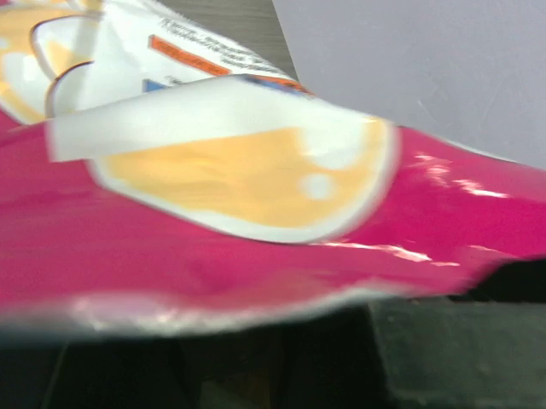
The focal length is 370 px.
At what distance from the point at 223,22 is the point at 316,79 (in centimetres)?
18.1

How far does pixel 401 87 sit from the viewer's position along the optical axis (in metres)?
0.507

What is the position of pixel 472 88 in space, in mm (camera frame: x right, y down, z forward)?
(236, -139, 457)

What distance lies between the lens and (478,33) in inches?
17.32

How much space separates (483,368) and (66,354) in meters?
0.038

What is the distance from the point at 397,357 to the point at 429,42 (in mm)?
521

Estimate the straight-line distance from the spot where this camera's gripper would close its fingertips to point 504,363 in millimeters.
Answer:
121

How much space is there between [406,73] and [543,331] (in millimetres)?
520

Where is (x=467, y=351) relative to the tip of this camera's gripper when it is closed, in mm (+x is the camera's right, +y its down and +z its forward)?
(33, -6, -115)

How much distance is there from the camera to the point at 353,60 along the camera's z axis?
1.764 feet

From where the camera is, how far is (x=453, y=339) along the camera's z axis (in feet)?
0.112

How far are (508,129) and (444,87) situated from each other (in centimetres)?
8.8

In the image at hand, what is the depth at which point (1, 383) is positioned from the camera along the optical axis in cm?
2.8

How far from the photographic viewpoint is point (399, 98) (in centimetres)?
51.3

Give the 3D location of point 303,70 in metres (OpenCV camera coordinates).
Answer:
(0.046, -0.211, 0.585)

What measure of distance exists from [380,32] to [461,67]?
0.115 m

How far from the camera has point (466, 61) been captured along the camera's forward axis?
45.4cm

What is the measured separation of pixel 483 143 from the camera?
1.522ft

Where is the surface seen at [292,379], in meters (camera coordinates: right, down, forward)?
(0.003, 0.032, 0.068)

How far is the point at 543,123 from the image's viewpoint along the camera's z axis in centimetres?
42.4
